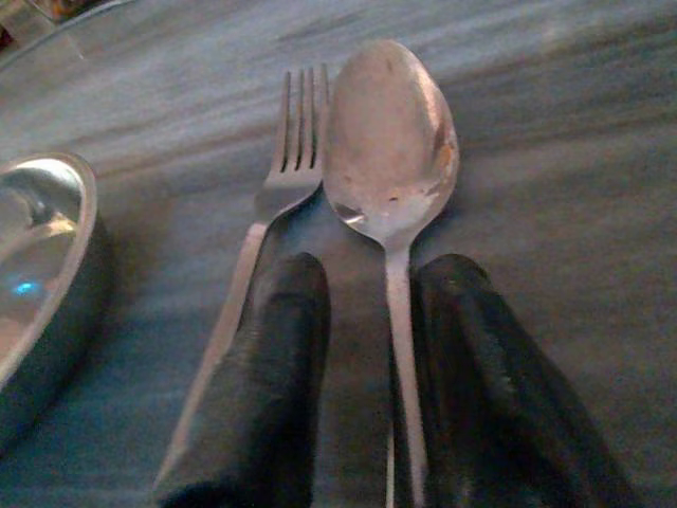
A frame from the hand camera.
Along the camera's viewing axis, point column 237, row 51 is 219 millimetres out.
Measured from the camera, point column 177, row 48 is 259 millimetres away.
From the camera, point column 219, row 326 is more distant than point column 495, row 370 by 49 millimetres.
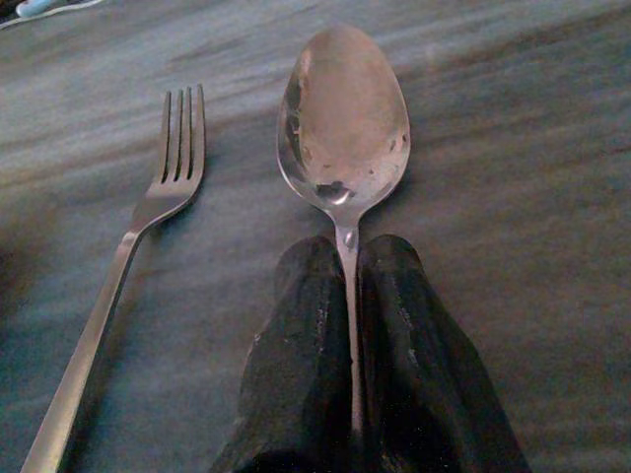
Along the camera's viewing axis, point column 376, row 205 is 120 millimetres out.
Measured from the camera, point column 251, row 24 is 211 millimetres away.
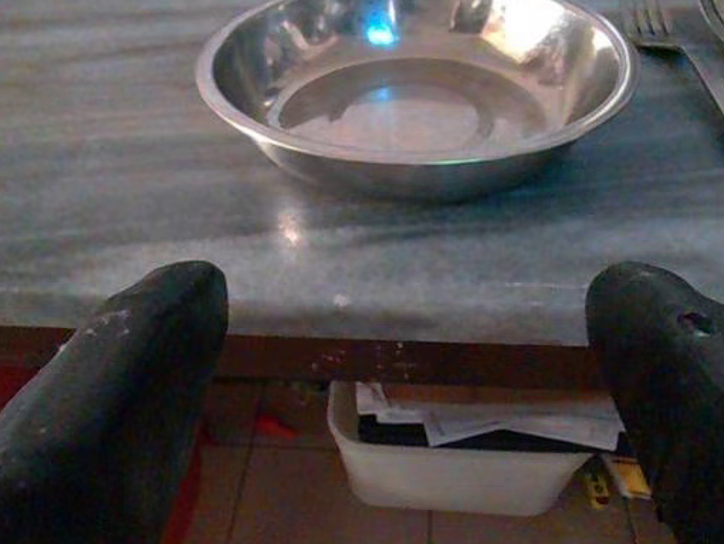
Along the camera's viewing axis, point column 301, row 320 is 159 millimetres out.
Measured from the camera, point column 118, row 357 is 68 millimetres away.
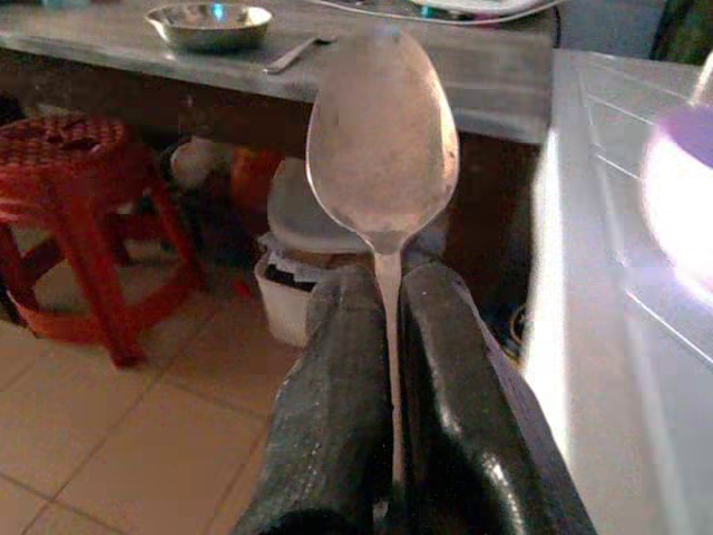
Along the camera's viewing axis, point column 616, row 187 is 304 millimetres out.
Measured from the camera, point column 687, row 193 is 175 millimetres away.
